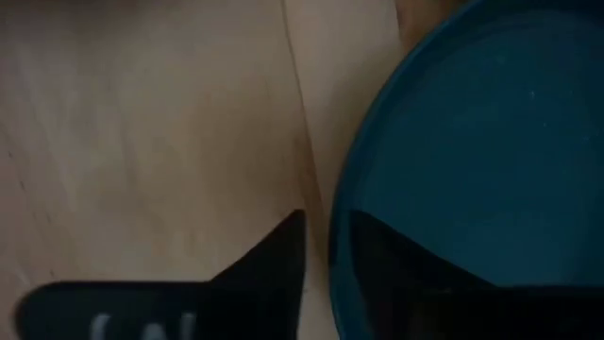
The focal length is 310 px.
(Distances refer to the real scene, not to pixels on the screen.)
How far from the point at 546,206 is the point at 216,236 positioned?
148 mm

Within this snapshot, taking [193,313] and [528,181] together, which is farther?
[528,181]

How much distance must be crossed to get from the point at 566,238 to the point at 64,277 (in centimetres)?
21.5

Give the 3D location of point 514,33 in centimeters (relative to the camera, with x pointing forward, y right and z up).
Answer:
(11.8, 8.2, 5.5)

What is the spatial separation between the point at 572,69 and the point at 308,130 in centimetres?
11.3

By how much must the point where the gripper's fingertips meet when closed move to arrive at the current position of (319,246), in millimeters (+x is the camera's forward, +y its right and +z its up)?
(28, -3, -14)

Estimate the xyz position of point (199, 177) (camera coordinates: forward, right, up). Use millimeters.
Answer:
(120, -41, -1)

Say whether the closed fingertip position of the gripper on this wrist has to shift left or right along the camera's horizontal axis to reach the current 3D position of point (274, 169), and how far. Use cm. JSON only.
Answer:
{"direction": "left", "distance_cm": 2.3}

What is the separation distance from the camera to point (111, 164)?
0.111 m

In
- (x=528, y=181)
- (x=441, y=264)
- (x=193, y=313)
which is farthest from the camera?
(x=528, y=181)

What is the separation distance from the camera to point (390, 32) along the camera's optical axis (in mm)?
132

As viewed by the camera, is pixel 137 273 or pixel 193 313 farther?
pixel 137 273

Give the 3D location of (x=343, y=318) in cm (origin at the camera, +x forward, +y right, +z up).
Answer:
(13.4, 1.7, -6.4)

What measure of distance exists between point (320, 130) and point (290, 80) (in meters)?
0.024

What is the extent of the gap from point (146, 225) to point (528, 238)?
0.165 meters

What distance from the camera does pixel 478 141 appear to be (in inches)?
5.00

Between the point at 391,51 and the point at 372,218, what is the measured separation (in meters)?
0.079

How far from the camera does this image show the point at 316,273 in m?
0.139

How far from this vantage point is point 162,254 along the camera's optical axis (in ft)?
0.395

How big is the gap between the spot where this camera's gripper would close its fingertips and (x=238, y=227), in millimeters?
41

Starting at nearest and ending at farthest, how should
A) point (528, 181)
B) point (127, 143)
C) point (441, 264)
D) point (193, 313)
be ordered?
point (193, 313) < point (441, 264) < point (127, 143) < point (528, 181)

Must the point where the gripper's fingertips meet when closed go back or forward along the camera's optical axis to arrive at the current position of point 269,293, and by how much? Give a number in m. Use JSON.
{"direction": "back", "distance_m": 0.055}

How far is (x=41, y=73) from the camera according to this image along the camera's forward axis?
0.336 ft

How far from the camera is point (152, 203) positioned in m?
0.117

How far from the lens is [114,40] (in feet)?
0.349

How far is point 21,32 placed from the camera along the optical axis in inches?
3.92

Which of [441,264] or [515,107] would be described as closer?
[441,264]
